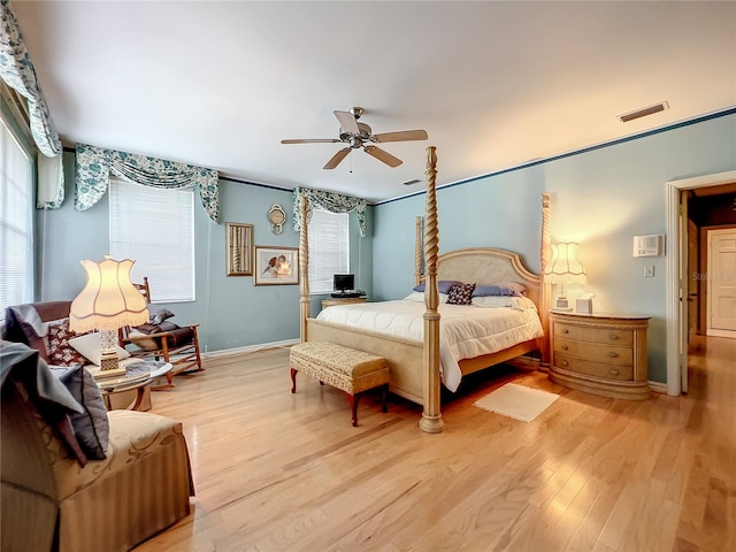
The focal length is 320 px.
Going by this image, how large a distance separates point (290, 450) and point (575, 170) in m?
4.19

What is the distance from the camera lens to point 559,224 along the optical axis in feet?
12.9

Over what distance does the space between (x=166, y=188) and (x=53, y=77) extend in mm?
1829

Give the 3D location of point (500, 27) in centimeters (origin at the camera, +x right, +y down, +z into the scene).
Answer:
(77, -145, 185)

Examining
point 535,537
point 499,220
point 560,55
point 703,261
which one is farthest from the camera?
point 703,261

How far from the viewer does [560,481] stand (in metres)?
1.83

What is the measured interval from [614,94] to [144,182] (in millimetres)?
4974

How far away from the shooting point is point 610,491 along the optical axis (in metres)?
1.73

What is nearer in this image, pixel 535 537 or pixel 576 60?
pixel 535 537

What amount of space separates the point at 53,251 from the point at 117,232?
0.62 meters

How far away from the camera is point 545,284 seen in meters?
3.87

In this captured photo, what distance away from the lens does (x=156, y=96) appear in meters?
2.58

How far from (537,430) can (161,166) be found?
4983mm

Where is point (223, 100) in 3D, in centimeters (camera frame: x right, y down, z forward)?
(-120, -146, 264)

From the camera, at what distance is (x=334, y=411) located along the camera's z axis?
9.18ft

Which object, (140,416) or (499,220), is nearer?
(140,416)

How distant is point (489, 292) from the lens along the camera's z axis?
403cm

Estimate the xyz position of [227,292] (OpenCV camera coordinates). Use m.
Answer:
(-2.10, 0.25, 4.74)

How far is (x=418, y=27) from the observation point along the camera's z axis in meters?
1.85

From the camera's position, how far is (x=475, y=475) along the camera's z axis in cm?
189

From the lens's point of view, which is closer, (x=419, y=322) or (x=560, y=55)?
(x=560, y=55)

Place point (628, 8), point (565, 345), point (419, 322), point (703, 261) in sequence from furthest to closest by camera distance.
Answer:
point (703, 261) > point (565, 345) > point (419, 322) > point (628, 8)

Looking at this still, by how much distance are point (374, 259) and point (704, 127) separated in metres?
4.81
